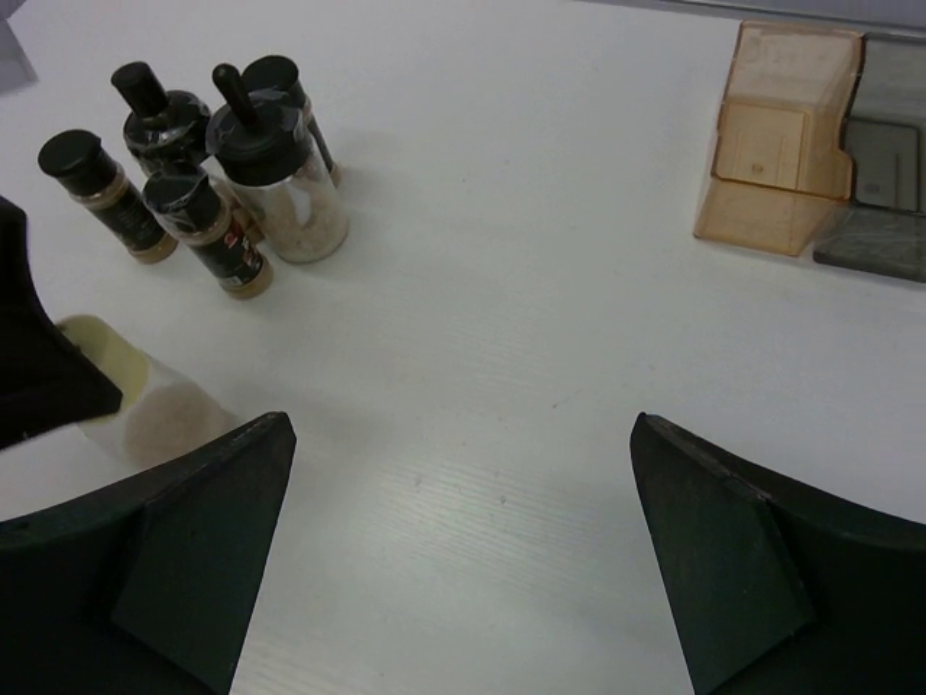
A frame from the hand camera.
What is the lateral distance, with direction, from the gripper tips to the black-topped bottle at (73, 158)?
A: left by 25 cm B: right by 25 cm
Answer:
A
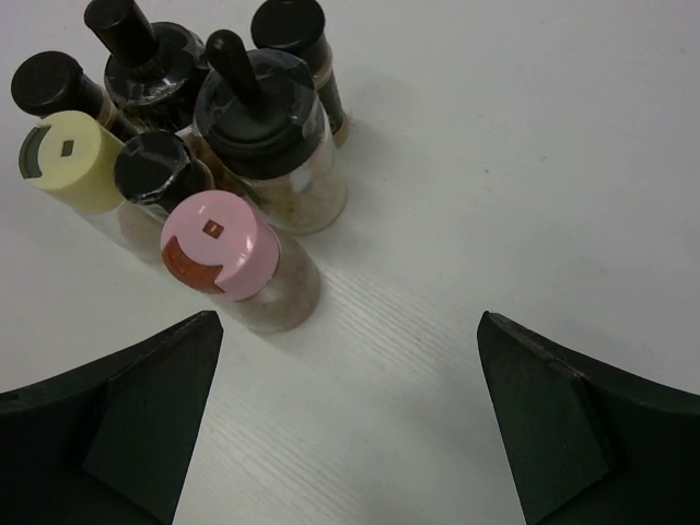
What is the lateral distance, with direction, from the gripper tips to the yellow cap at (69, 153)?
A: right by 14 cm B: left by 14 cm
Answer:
B
